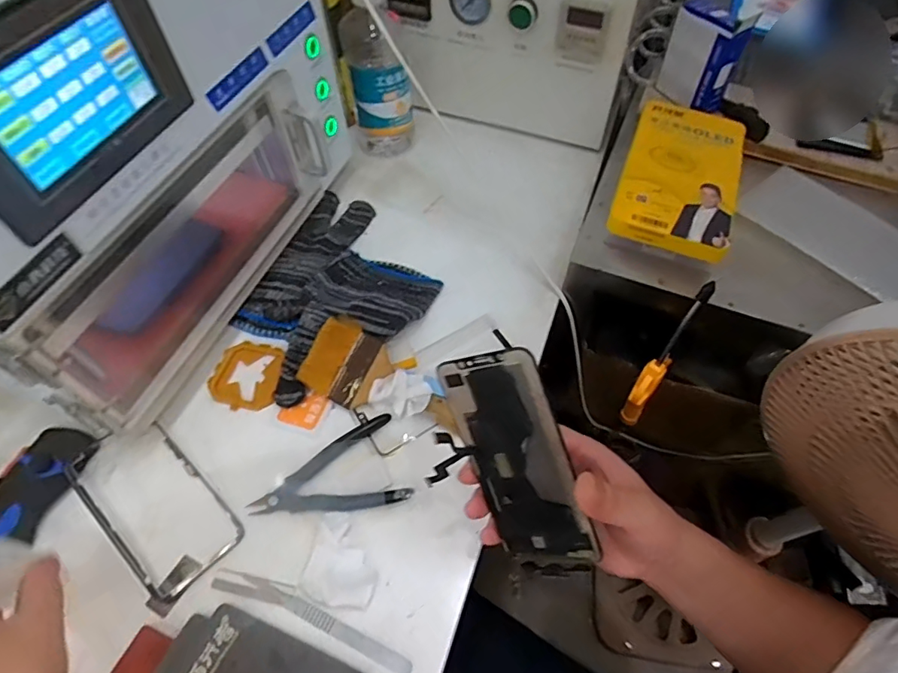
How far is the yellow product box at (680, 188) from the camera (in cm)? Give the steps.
Opposite edges: (702, 112), (663, 249)
Real size ≈ 13.8 cm
Size in pixels = √((702 - 663)² + (249 - 112)²) = 142 px
Focal length ≈ 520 px
Distance from the camera = focal length · real size / size in pixels = 520 · 13.8 / 142 = 50.5 cm
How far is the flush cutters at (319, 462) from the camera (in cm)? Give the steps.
Opposite edges: (250, 513), (391, 416)
Real size ≈ 13.5 cm
Size in pixels = √((391 - 250)² + (513 - 416)²) = 171 px
Distance from the camera = focal length · real size / size in pixels = 520 · 13.5 / 171 = 41.1 cm
